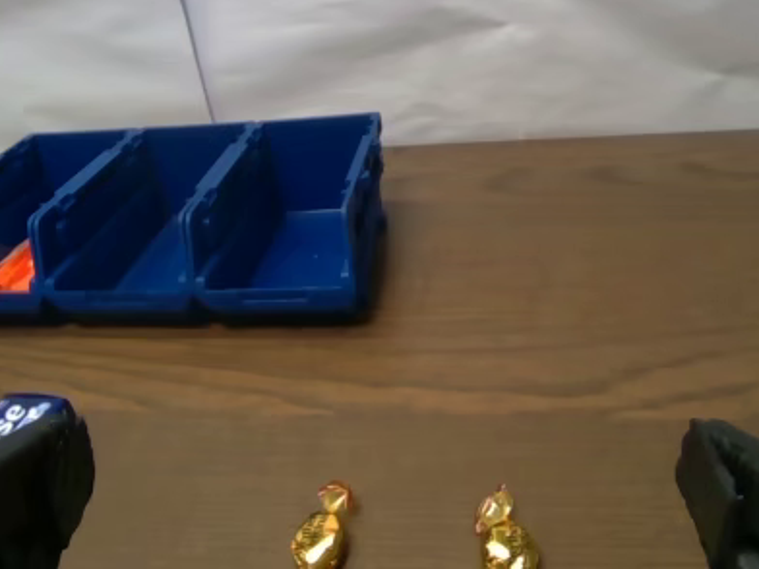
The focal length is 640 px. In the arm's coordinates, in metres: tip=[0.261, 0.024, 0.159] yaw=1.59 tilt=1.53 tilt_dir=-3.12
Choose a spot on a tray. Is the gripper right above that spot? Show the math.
Tray: at (153, 221)
Going straight down, the gripper lands: below the image
Offset right in the image ≈ -0.212 m
Offset up in the image ≈ 0.358 m
Image right, in the arm's axes = (cos(yaw), sin(yaw)) = (cos(1.59), sin(1.59)) = (-0.019, 1.000)
Image up, in the arm's axes = (-sin(yaw), cos(yaw)) = (-1.000, -0.019)
Move = offset right · image right + offset up · image up = -0.212 · (-0.019, 1.000) + 0.358 · (-1.000, -0.019) = (-0.354, -0.219) m
Target = tip + move = (0.261, 0.024) + (-0.354, -0.219) = (-0.093, -0.195) m
Length of the move = √((-0.354)² + (-0.219)²) = 0.416 m
Lined up (within 0.02 m)? 0.416 ≥ 0.02, so no
